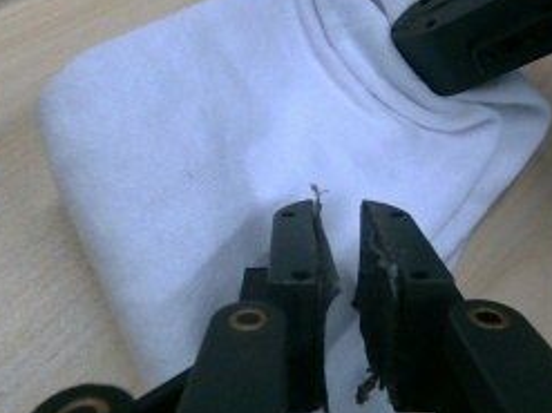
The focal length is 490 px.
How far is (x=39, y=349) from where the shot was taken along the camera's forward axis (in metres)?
0.101

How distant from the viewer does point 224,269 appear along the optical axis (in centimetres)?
8.8

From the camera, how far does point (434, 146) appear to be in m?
0.128

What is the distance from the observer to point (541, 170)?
164 mm

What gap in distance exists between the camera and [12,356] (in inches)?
3.89

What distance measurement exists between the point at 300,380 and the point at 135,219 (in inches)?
1.46

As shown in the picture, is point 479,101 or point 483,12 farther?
point 479,101

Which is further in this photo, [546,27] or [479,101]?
[479,101]

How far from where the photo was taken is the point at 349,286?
98 mm

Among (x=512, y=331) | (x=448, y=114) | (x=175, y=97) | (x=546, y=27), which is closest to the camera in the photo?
(x=512, y=331)

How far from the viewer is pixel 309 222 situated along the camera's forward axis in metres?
0.090

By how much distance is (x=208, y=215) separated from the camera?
0.088m

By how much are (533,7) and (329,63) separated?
0.168 ft

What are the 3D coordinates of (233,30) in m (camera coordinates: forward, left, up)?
(0.100, 0.009, 0.036)

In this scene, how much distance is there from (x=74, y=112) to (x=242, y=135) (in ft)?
0.103

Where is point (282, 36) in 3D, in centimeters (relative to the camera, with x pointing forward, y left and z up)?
(10.8, -0.2, 3.8)

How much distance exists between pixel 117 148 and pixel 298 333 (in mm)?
44

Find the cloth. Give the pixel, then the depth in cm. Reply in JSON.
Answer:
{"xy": [206, 130], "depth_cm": 9.2}
